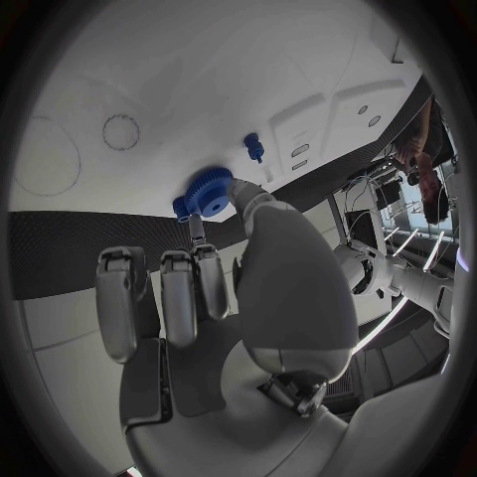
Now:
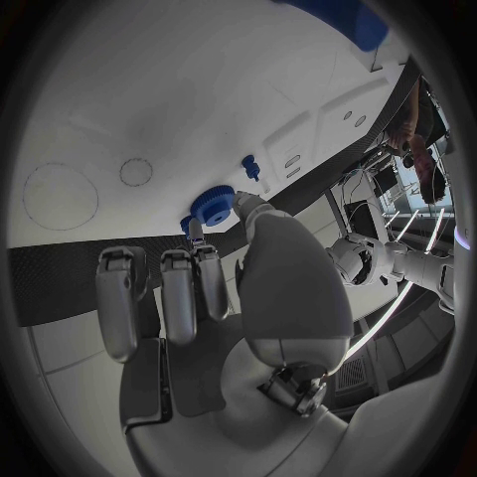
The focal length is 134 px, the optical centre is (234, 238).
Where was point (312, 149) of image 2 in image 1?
[322, 142]
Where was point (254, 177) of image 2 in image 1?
[257, 158]
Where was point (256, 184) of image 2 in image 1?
[259, 170]
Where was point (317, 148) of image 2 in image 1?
[327, 142]
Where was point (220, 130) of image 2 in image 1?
[221, 94]
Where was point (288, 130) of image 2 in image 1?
[299, 111]
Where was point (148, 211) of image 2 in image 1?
[136, 184]
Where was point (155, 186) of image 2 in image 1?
[143, 153]
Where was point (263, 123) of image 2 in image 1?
[272, 96]
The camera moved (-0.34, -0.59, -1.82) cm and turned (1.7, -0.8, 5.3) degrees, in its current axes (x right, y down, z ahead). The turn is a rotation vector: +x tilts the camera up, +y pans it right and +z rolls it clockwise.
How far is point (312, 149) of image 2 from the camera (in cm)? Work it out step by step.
Same point in image 1: (322, 142)
Lens distortion: too large to triangulate
Depth ≈ 15.5 cm
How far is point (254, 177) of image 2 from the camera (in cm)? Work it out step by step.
Same point in image 1: (257, 158)
Lens distortion: too large to triangulate
Depth ≈ 13.1 cm
